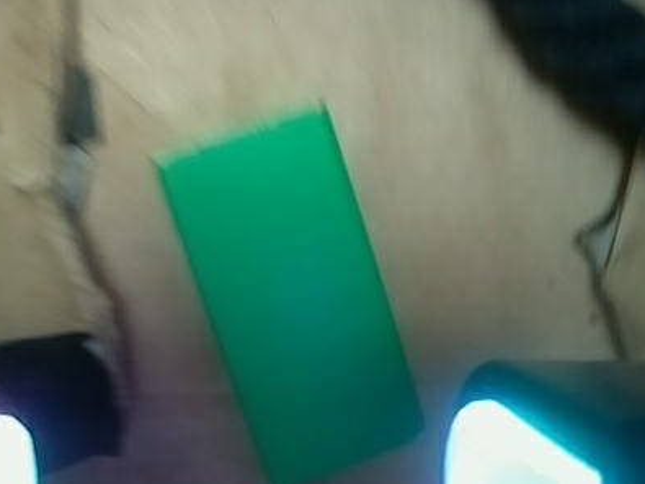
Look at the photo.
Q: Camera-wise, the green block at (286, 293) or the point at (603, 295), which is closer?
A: green block at (286, 293)
